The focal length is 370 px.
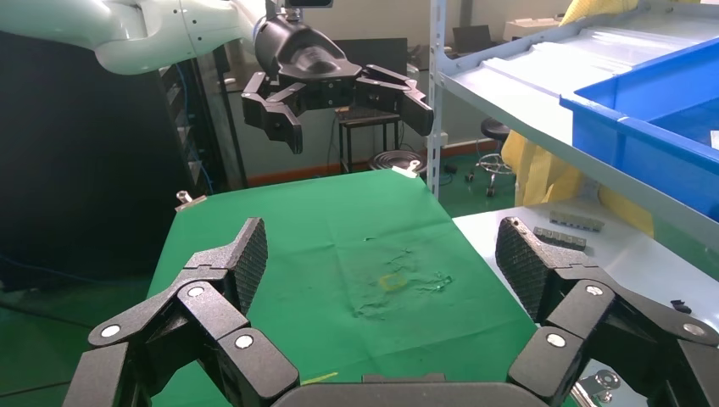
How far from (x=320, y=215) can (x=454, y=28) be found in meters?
2.10

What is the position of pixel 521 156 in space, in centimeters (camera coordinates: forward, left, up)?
(96.3, -41.5, 13.4)

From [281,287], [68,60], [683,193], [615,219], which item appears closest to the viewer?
[683,193]

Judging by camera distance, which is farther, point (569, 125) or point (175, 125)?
point (175, 125)

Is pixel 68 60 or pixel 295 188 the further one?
pixel 68 60

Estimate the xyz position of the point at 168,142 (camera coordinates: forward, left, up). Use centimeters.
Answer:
(163.3, 86.0, 29.1)

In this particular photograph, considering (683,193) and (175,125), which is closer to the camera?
(683,193)

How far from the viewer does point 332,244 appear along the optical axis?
0.73 m

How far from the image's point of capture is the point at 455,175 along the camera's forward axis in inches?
102.34

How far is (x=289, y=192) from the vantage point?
909 millimetres

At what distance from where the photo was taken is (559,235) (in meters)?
0.86

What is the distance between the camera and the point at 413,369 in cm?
50.1

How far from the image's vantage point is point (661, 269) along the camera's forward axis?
759 millimetres

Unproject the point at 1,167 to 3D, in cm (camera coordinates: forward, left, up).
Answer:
(154.8, 152.2, 17.0)

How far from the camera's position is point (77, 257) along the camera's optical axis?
183.7 cm

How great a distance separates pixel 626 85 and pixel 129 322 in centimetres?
49.1

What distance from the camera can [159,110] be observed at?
155.8 centimetres

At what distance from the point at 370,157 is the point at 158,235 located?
1.45 meters

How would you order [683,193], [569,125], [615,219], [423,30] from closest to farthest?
1. [683,193]
2. [569,125]
3. [615,219]
4. [423,30]

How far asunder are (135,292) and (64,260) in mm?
364

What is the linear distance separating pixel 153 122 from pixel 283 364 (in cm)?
178.6

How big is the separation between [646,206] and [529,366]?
34.9cm

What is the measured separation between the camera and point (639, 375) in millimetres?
93
